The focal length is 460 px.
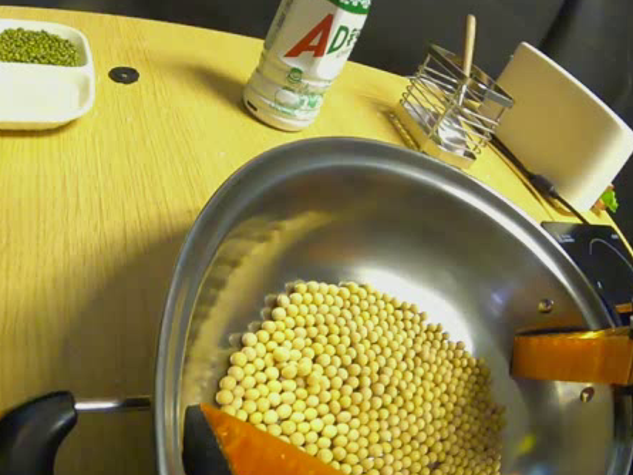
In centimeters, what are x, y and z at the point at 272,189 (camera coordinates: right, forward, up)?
(-1.8, 18.7, 2.2)

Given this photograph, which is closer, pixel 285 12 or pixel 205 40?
pixel 285 12

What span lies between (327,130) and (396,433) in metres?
0.30

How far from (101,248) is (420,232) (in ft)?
0.60

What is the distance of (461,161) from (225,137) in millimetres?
274

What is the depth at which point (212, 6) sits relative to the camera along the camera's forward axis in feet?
1.70

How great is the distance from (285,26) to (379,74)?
35.9 cm

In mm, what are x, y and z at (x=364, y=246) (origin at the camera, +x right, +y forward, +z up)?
(28, 261, -6)

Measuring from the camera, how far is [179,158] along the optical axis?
0.28 metres

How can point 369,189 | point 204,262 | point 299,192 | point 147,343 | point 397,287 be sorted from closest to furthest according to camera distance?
1. point 204,262
2. point 147,343
3. point 299,192
4. point 369,189
5. point 397,287

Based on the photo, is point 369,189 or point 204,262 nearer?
point 204,262

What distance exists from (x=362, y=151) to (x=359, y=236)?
54 millimetres

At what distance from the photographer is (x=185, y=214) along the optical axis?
24.3 cm

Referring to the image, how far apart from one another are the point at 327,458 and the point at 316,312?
0.08 meters

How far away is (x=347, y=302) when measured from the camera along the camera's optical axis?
9.84 inches

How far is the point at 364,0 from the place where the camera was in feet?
0.99

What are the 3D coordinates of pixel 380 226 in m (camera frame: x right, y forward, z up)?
(0.037, 0.260, 0.006)

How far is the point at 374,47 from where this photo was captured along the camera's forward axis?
0.73 metres

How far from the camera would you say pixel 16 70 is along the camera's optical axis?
0.755 ft

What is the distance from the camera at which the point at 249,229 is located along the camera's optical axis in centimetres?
19.0

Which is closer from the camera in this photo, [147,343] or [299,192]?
[147,343]

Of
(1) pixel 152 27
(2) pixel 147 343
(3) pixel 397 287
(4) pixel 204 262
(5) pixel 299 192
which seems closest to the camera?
(4) pixel 204 262

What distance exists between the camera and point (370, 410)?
0.688 ft
